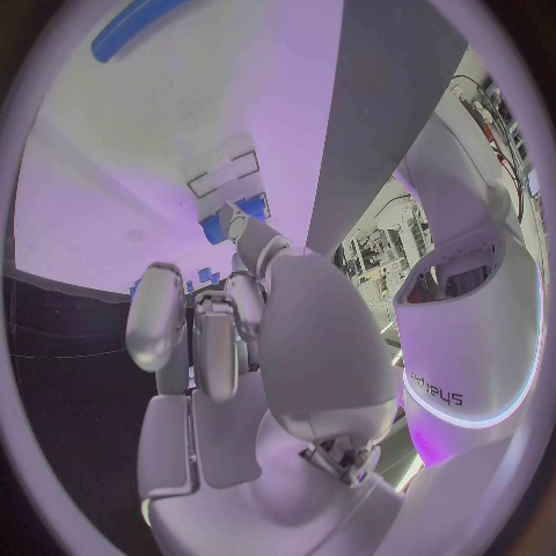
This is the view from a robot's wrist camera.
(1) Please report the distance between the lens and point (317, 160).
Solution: 13.7 cm
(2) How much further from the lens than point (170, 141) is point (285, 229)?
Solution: 17.4 cm
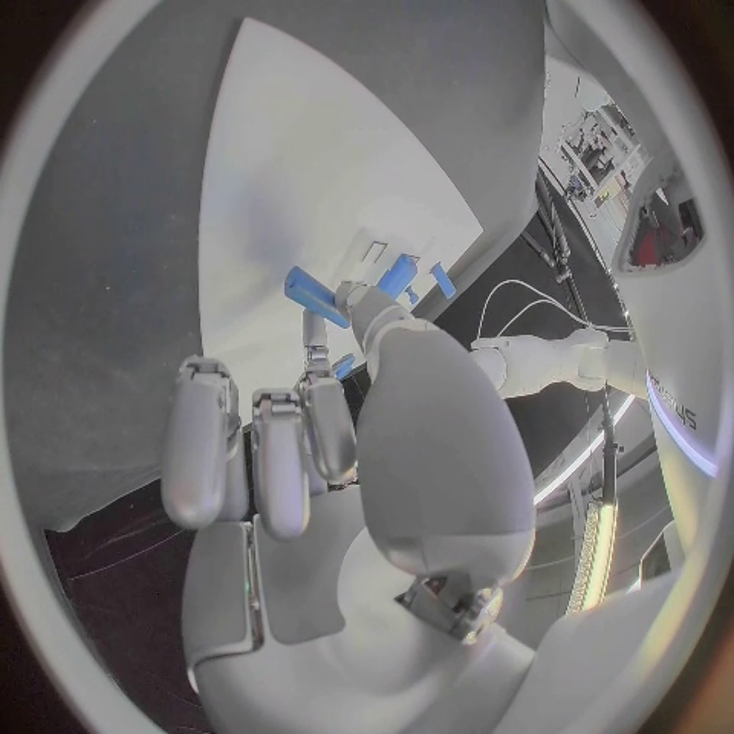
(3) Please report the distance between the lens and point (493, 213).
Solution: 25.9 cm
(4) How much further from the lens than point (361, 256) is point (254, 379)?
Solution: 5.7 cm
